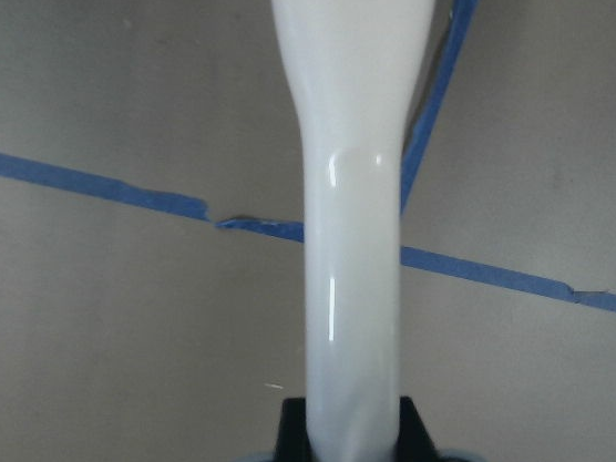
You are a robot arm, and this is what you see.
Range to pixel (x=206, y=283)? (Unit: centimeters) Roughly 24.8 cm.
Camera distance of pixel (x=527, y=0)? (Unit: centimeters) Roughly 20.8 cm.
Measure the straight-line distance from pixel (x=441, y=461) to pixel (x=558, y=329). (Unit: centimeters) Roughly 19.0 cm.
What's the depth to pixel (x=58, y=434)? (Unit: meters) Roughly 0.276 m.
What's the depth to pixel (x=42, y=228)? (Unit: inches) Roughly 9.1 in.
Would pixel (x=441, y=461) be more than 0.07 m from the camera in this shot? Yes.
